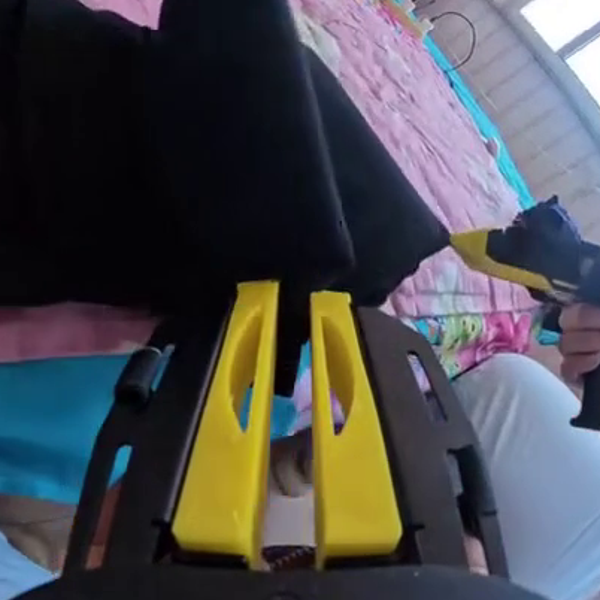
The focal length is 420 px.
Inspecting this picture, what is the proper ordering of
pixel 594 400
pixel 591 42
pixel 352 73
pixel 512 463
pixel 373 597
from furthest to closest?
pixel 591 42, pixel 352 73, pixel 512 463, pixel 594 400, pixel 373 597

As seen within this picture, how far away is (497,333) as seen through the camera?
1.751ft

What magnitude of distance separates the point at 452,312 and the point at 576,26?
193.5 cm

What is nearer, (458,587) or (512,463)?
(458,587)

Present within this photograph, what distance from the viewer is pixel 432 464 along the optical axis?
7.3 cm

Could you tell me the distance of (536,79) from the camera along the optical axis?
4.750 ft

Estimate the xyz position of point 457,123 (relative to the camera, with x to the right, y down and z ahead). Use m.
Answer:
(0.347, -0.385, 0.835)

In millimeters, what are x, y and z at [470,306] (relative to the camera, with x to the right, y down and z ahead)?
(198, 9, 465)

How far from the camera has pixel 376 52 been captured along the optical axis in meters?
0.649

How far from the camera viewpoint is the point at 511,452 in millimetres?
381

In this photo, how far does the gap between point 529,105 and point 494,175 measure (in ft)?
3.200

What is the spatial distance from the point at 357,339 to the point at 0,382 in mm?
147

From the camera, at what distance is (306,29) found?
490 millimetres

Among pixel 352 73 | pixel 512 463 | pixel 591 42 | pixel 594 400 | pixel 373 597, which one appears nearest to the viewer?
pixel 373 597

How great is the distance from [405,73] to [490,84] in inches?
45.61

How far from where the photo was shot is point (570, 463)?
0.338 metres

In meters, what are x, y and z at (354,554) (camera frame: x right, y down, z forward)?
(0.009, 0.042, 0.062)

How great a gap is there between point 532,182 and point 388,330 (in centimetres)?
170.0

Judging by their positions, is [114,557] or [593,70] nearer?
[114,557]

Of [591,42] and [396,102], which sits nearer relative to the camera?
[396,102]

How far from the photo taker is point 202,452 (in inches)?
2.94

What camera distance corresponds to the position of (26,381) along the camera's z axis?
15.5 centimetres

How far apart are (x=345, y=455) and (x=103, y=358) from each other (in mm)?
142
